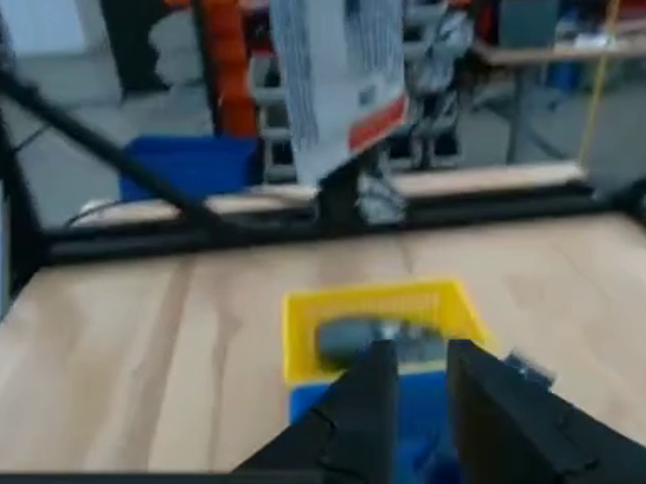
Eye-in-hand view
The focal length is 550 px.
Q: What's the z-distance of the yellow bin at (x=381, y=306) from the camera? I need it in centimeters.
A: 46.4 centimeters
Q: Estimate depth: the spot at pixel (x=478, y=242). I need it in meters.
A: 0.634 meters
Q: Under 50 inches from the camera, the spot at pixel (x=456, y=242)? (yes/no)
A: Yes
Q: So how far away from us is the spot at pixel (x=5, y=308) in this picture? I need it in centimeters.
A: 57.7 centimeters
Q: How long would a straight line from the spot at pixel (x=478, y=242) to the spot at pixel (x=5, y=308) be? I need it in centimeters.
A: 51.5 centimeters
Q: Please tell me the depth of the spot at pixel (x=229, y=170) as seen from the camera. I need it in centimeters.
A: 218.6 centimeters
